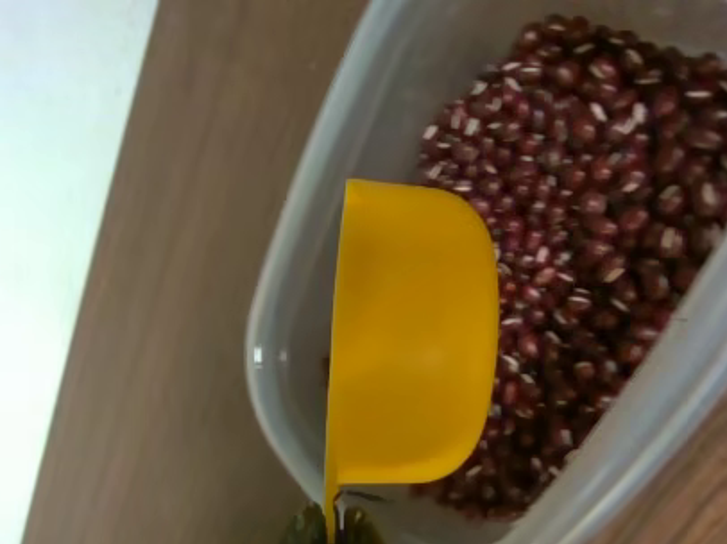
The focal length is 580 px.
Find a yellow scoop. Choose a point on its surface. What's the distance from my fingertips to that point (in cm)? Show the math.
Where the fingertips would meet: at (337, 534), depth ≈ 9.5 cm
Yellow scoop: at (418, 278), depth ≈ 10.4 cm
Forward = object depth − fingertip depth = 10.4 − 9.5 = 0.9 cm
Right of the fingertips ≈ 1.4 cm
Down from the fingertips ≈ -4.3 cm
Total distance = √(forward² + right² + down²) = √(0.9² + 1.4² + (-4.3)²) = 4.6 cm
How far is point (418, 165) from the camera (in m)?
0.187
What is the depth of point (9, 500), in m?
0.558
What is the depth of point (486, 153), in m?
0.173
